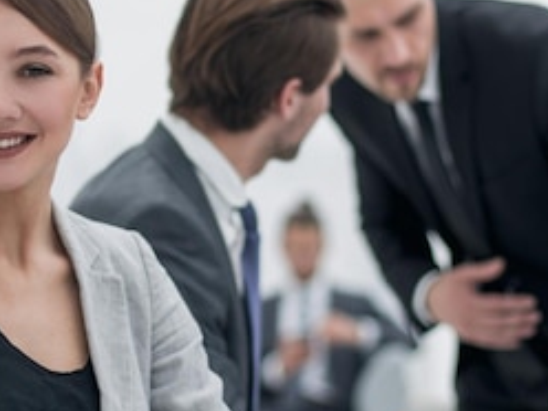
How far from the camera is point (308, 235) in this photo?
19.7 ft

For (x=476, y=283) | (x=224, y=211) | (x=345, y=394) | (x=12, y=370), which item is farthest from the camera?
(x=345, y=394)

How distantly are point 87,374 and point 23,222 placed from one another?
0.57 ft

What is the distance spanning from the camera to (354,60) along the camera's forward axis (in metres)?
2.95

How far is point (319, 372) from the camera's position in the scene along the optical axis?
589 centimetres

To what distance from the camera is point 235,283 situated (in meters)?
1.97

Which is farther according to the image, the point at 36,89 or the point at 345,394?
the point at 345,394

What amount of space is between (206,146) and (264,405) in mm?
3854

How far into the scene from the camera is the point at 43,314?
1.45m

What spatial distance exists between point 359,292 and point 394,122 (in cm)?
315

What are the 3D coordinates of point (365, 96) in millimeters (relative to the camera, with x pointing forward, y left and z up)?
(2986, -184, 220)

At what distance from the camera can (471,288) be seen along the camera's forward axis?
2.82 metres

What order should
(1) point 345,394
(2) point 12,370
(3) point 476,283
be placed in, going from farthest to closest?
(1) point 345,394 > (3) point 476,283 > (2) point 12,370

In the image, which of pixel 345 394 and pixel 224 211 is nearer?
pixel 224 211

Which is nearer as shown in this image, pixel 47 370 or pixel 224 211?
pixel 47 370

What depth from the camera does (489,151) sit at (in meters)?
2.88

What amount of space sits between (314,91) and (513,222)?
0.80 meters

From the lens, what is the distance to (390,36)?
2859 mm

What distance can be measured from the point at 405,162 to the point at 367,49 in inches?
9.8

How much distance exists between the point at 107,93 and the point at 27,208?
4.59 meters

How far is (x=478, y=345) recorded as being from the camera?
2.93 m

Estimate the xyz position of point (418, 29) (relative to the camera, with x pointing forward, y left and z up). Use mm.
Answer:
(2874, -279, 338)

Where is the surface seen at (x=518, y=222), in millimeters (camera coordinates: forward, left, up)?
(2864, -472, -33)
